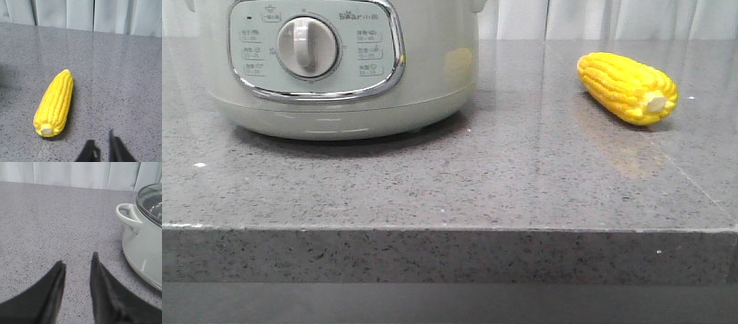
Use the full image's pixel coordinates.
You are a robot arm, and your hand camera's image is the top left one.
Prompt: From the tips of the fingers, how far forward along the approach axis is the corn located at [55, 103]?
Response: 22.8cm

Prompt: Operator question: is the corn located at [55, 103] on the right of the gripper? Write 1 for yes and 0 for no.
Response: 0

